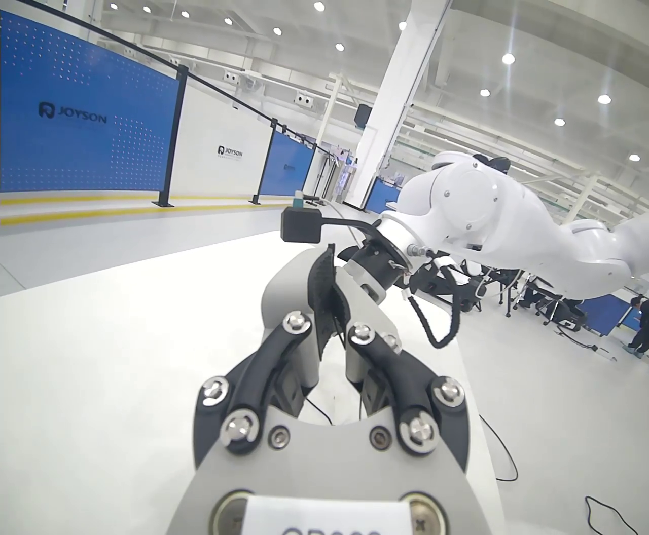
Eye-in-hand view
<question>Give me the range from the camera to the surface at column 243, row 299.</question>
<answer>about 0.413 m</answer>
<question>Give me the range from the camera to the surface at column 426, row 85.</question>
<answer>about 4.972 m</answer>
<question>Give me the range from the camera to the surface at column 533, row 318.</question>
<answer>about 2.991 m</answer>
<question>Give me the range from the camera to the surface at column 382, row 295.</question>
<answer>about 0.262 m</answer>
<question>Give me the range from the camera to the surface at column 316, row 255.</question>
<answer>about 0.117 m</answer>
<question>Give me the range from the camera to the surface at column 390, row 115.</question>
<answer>about 4.036 m</answer>
